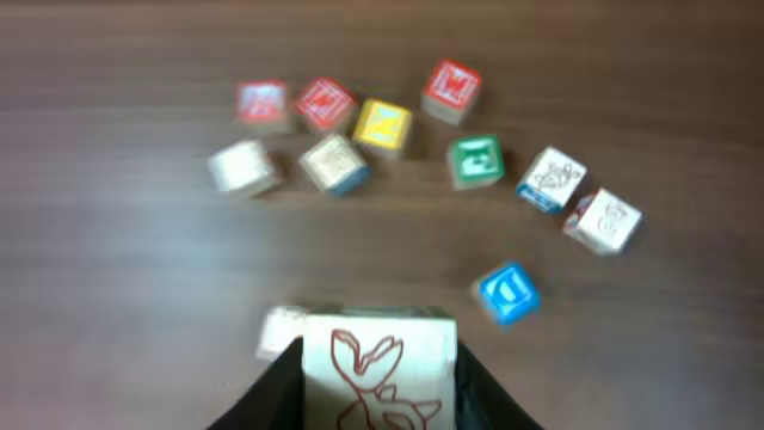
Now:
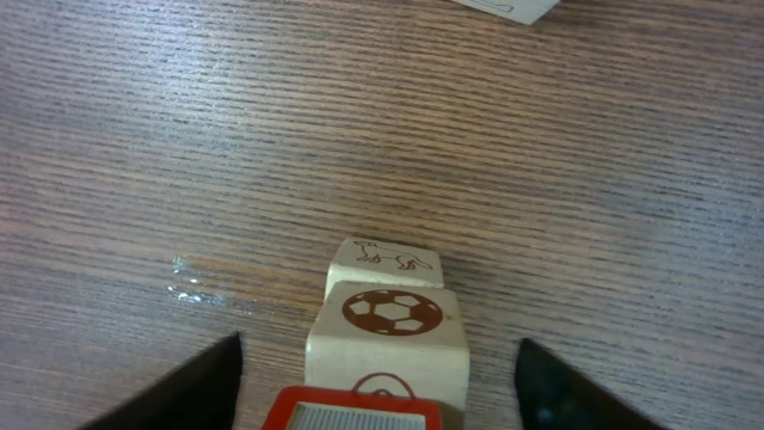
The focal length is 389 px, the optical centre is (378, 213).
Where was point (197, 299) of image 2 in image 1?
out of view
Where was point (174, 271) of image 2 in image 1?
out of view
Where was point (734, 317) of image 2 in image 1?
out of view
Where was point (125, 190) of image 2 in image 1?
out of view
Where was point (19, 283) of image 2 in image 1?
out of view
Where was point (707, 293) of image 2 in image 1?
out of view
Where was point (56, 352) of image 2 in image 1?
out of view
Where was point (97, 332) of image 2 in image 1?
out of view
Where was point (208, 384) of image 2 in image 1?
on the gripper
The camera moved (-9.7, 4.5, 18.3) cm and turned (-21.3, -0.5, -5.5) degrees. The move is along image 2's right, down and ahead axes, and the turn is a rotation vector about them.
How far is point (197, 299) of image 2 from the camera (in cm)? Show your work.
In image 1: out of view, so can't triangulate
Estimated depth ≈ 14.1 cm
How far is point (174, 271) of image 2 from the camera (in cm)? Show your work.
In image 1: out of view, so can't triangulate
Estimated depth ≈ 13.9 cm
